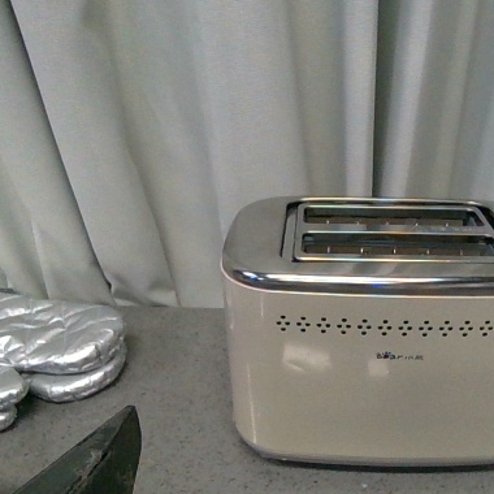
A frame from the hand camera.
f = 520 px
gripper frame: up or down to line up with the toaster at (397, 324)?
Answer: down
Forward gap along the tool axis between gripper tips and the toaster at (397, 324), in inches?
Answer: 8.4
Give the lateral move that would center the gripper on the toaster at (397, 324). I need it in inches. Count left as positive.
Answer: -2.2
